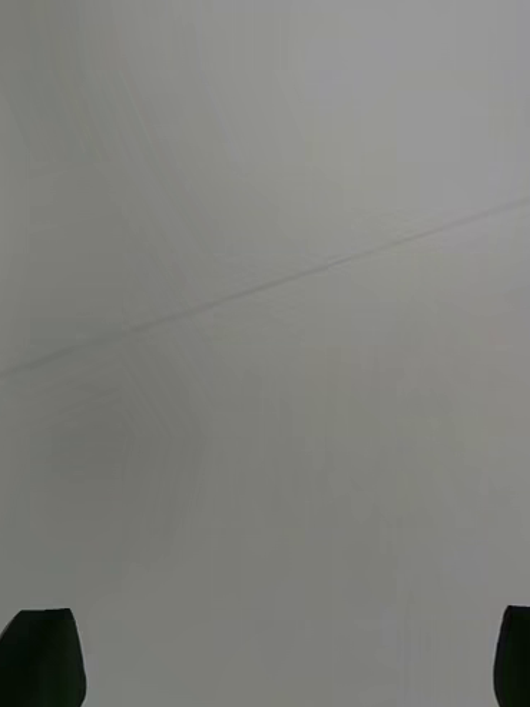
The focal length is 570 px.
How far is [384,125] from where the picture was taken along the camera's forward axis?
375 millimetres

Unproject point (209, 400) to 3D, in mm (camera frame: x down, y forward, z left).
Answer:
(26, 318, 31)

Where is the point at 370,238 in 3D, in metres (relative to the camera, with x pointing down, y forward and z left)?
(-0.071, 0.344, -0.065)

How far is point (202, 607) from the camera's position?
278 mm

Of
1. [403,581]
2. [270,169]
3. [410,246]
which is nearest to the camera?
[403,581]

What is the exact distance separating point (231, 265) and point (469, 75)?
0.710 feet

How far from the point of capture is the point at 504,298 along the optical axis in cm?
31.8

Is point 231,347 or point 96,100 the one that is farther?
point 96,100

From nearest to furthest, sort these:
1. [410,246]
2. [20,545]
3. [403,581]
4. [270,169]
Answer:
[403,581] < [20,545] < [410,246] < [270,169]

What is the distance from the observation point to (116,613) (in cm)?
28.2

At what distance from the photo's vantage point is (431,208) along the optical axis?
1.136ft

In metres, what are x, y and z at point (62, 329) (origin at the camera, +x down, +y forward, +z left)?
(-0.015, 0.348, 0.125)

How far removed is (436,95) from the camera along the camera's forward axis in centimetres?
38.0

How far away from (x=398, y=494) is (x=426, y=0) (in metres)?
0.367

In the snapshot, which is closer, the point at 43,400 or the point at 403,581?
the point at 403,581

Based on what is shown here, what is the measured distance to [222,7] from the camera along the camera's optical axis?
0.441 metres

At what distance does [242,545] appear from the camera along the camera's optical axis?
286mm

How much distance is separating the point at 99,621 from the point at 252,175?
11.00 inches

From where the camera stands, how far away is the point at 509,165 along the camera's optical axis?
351 mm

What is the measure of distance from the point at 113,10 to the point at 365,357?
365mm

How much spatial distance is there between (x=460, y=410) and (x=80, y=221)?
0.269m

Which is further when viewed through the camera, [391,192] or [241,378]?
[391,192]

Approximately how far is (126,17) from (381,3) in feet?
0.668
